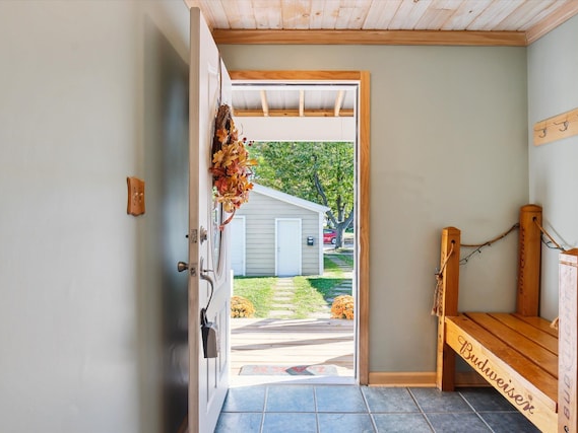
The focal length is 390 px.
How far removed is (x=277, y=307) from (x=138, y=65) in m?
5.09

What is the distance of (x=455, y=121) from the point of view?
99.6 inches

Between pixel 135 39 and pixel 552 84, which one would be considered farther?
pixel 552 84

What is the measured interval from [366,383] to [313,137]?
2.64 meters

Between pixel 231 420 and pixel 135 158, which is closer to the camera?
pixel 135 158

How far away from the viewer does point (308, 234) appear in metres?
7.76

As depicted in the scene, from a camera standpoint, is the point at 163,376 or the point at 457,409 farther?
the point at 457,409

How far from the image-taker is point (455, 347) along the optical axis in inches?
89.4

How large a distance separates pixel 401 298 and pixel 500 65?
1674 mm

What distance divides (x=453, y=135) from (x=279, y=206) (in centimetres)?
529

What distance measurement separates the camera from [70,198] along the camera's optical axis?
38.7 inches

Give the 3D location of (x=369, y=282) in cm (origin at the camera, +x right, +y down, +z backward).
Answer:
(53, 43, -253)

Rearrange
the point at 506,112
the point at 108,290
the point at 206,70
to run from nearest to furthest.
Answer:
1. the point at 108,290
2. the point at 206,70
3. the point at 506,112

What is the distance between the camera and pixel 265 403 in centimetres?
233

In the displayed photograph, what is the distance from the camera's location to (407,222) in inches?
99.8

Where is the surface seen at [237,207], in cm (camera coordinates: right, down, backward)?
(-27, -5, -202)

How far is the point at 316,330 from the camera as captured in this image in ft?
14.2

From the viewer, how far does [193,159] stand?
157 centimetres

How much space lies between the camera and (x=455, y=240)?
242 centimetres

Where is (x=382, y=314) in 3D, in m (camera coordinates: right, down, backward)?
(0.62, 0.65, -2.54)

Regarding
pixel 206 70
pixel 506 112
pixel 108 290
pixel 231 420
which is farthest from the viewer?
pixel 506 112

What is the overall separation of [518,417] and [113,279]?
7.41ft

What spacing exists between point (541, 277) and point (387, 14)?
6.19 feet
